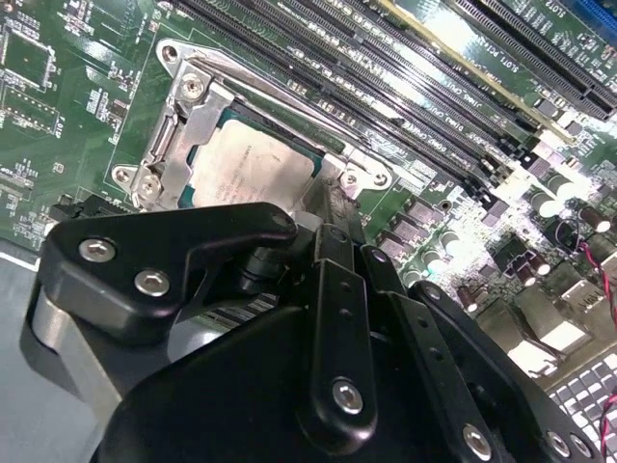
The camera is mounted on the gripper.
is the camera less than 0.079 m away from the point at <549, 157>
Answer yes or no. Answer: No
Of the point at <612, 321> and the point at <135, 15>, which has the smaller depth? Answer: The point at <135, 15>
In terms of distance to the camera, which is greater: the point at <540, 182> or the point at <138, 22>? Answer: The point at <540, 182>
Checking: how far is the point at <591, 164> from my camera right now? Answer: Roughly 0.157 m
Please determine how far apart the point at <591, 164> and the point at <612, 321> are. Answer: Roughly 0.070 m
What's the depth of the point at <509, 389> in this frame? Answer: Roughly 0.094 m
